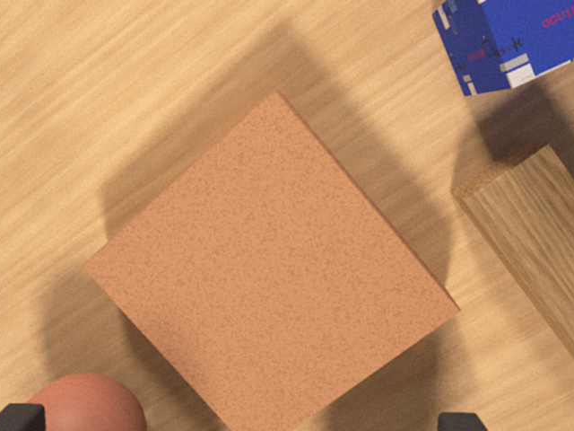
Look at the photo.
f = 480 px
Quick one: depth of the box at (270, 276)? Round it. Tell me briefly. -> Somewhere near 24 centimetres.
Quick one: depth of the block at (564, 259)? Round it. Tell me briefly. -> Somewhere near 23 centimetres.
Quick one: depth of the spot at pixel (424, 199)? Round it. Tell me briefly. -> Somewhere near 26 centimetres.
